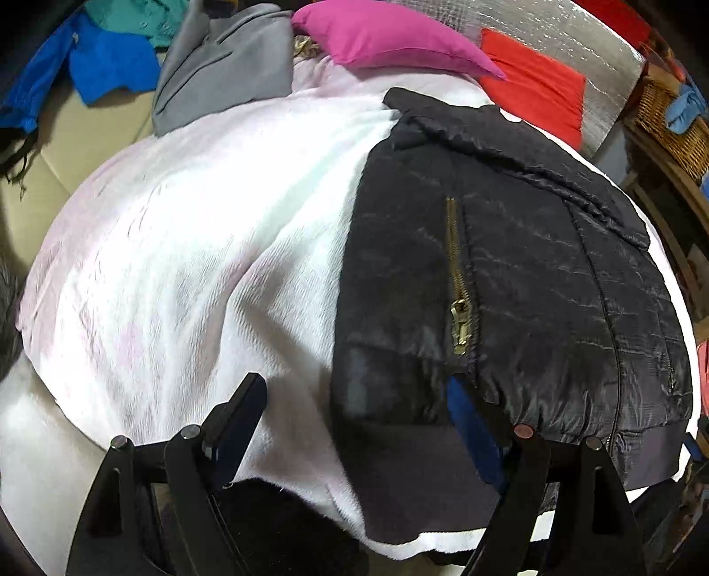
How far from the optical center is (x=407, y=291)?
146 millimetres

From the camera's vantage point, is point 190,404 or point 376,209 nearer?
point 190,404

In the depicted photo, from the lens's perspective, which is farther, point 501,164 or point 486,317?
point 501,164

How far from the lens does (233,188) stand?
0.21 m

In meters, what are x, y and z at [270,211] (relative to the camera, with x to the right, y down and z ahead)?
(-0.066, -0.072, 0.197)

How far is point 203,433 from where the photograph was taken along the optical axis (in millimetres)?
69

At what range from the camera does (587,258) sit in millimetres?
198

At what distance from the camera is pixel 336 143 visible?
0.825 feet

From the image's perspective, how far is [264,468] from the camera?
10.8 cm

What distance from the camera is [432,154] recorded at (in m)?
0.24

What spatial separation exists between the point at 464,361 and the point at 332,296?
0.09m

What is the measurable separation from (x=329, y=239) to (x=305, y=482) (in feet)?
0.50

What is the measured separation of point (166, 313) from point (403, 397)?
154 mm

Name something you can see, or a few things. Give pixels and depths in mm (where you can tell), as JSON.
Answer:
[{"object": "black quilted jacket", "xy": [509, 265], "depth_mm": 172}, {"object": "wicker basket", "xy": [678, 132]}, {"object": "white fluffy blanket", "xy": [199, 231], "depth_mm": 185}, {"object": "silver foil sheet", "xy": [571, 40]}, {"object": "red pillow", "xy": [536, 84]}, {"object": "pink pillow", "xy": [390, 40]}]

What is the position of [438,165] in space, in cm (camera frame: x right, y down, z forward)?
(8.0, -13.3, 22.8)

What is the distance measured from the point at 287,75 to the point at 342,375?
487mm

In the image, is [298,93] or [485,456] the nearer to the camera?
[485,456]

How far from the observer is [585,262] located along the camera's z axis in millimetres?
193
